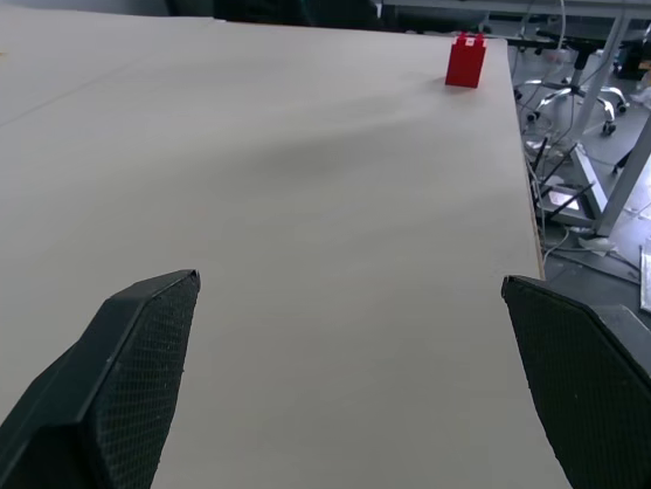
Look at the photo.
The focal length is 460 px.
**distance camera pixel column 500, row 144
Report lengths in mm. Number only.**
365

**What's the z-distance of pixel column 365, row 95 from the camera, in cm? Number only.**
45.8

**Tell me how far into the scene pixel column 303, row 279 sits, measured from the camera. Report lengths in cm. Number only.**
22.6

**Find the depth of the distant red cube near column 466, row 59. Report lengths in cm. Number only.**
47.1

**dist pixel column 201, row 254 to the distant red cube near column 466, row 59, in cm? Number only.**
36.4

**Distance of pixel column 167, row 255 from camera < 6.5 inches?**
no

